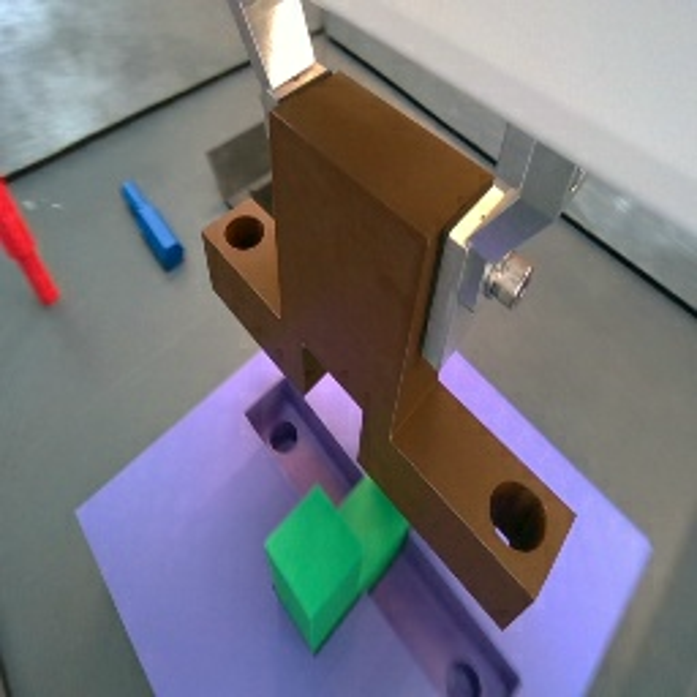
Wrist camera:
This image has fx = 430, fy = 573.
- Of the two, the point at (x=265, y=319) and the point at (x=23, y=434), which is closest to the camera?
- That would be the point at (x=265, y=319).
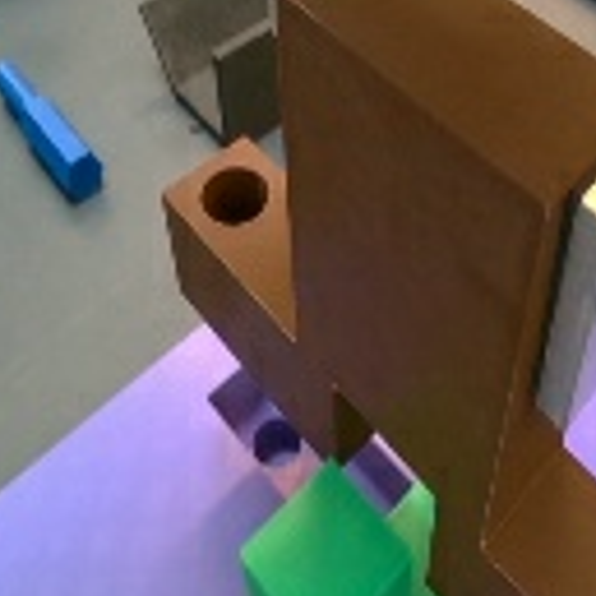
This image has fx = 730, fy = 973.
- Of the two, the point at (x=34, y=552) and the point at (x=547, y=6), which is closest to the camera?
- That would be the point at (x=34, y=552).
